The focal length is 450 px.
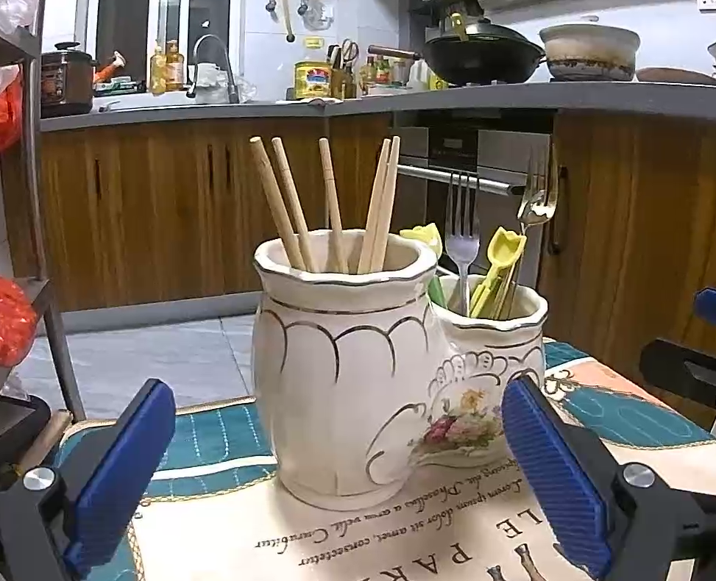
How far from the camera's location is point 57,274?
53.34 inches

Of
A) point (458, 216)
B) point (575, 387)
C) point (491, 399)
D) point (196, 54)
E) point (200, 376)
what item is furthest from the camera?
point (196, 54)

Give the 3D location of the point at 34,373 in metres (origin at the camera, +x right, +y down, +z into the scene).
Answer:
(-1.035, 0.286, 1.172)

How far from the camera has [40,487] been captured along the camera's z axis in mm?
61

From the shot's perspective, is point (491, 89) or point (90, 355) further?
point (90, 355)

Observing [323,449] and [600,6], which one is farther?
[600,6]

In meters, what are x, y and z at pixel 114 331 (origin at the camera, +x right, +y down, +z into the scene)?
(-0.899, 0.162, 1.505)

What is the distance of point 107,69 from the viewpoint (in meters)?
1.693

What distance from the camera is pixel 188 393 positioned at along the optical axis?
1.195 meters

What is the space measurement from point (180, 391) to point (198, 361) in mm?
180

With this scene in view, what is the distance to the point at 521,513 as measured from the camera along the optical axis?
21.7 centimetres

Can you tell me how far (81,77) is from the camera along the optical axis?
129.6 centimetres

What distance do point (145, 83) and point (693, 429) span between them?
2.263 metres

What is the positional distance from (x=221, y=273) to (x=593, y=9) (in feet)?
5.145

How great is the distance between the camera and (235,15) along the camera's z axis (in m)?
1.863

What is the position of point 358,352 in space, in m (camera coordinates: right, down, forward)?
(0.000, 0.026, 0.185)

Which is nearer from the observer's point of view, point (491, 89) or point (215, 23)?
point (491, 89)

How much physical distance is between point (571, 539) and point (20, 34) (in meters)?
0.774

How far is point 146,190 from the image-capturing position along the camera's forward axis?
140.4 centimetres

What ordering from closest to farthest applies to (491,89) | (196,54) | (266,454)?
(266,454) < (491,89) < (196,54)

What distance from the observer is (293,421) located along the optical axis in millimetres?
197

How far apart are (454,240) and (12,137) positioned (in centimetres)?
134.6

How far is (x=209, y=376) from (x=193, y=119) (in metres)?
0.854
